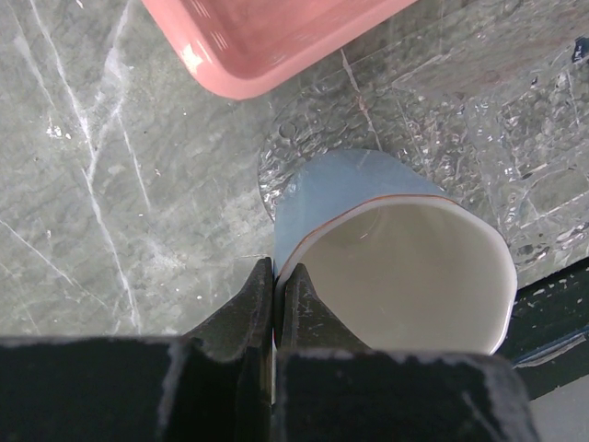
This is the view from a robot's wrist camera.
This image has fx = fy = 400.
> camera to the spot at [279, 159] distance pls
0.239 m
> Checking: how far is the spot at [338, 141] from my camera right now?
0.240 m
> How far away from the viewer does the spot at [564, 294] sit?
0.311 m
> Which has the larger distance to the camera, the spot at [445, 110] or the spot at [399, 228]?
the spot at [445, 110]
